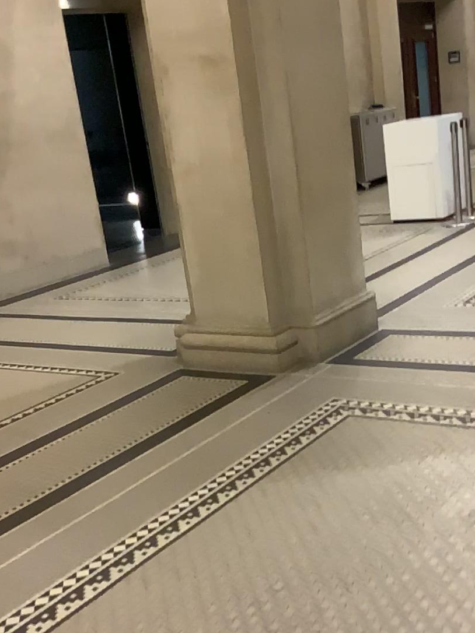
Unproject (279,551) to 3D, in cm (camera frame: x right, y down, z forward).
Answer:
(15, 81, 315)

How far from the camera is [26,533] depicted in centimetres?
358

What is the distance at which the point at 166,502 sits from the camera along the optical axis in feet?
12.0

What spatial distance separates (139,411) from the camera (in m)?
4.79

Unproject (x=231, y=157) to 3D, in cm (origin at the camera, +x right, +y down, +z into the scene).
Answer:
(-3, -85, 506)

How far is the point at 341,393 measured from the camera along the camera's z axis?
4631mm

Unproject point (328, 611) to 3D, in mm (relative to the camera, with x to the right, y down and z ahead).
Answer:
(272, 886, 2730)

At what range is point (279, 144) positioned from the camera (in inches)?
198

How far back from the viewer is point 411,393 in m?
4.49

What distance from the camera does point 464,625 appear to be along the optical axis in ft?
8.39

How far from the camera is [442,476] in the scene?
355cm

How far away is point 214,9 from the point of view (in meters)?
4.92
